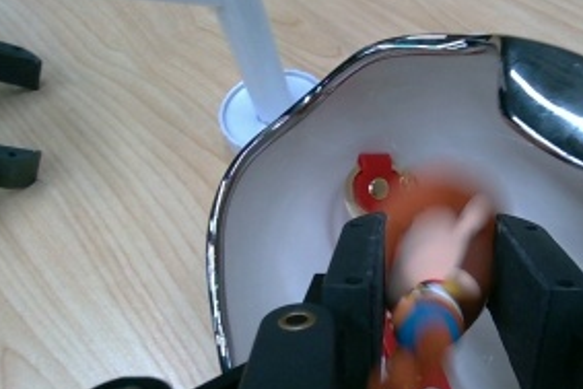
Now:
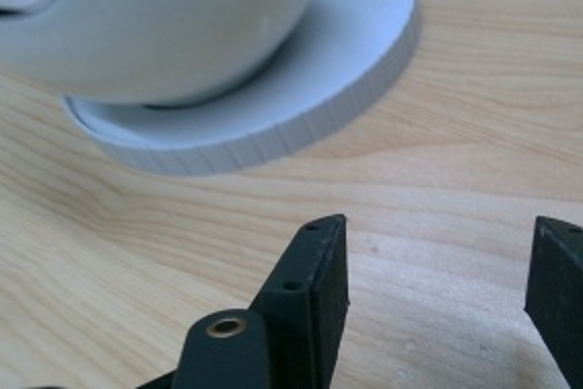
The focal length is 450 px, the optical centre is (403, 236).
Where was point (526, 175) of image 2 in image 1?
out of view
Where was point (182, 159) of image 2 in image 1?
out of view
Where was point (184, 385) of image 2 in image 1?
on the gripper
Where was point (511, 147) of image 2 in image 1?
out of view
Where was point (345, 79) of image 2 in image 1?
out of view
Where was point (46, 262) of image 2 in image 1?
out of view
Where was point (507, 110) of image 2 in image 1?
out of view
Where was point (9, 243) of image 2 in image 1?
out of view
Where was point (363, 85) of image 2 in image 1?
out of view
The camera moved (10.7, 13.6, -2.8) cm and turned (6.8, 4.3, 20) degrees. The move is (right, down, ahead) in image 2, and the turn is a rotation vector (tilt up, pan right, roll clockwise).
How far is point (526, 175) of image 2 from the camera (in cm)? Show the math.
Match in image 1: out of view, so can't triangulate
Depth by eye ≈ 15.2 cm
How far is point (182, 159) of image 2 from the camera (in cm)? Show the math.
Match in image 1: out of view, so can't triangulate
Depth by eye ≈ 17.0 cm
